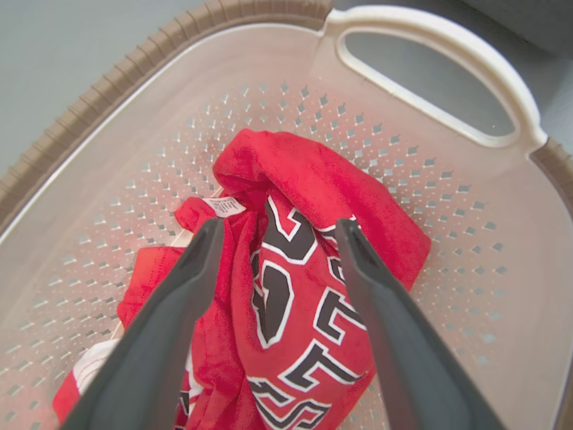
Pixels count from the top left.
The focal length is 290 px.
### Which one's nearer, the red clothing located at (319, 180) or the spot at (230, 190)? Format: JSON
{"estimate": "red clothing located at (319, 180)"}

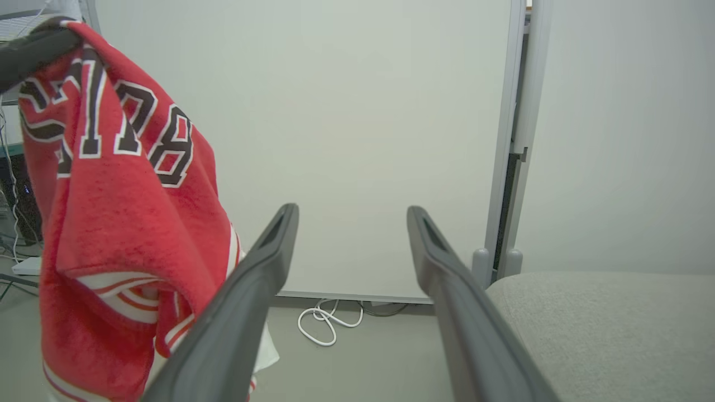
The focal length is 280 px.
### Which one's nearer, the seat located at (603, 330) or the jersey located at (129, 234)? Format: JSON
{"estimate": "jersey"}

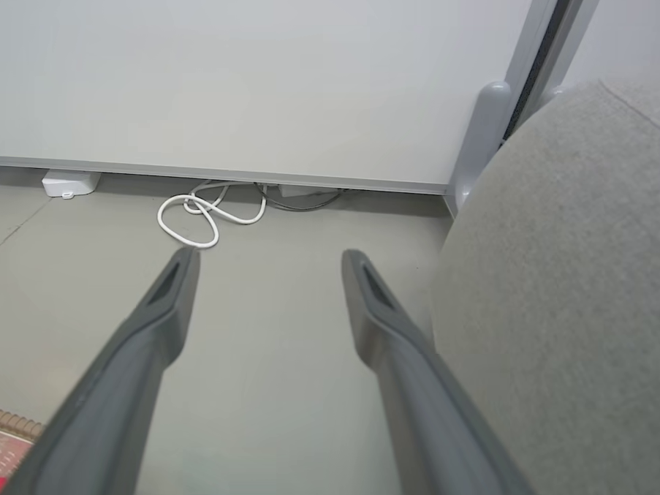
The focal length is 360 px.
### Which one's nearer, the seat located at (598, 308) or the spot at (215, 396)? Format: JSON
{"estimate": "seat located at (598, 308)"}

